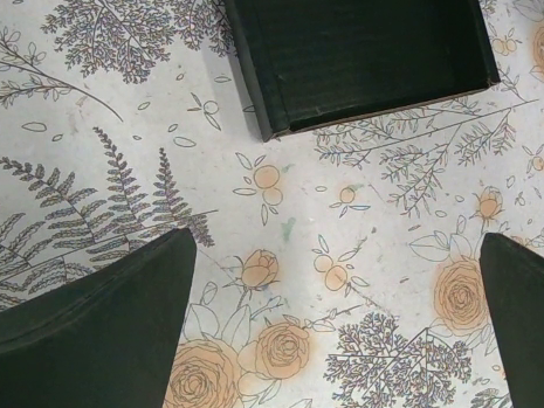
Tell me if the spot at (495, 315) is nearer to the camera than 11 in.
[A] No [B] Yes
[B] Yes
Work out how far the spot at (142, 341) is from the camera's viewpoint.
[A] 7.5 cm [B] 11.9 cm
[B] 11.9 cm
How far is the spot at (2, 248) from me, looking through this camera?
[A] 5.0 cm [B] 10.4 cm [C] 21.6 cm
[C] 21.6 cm
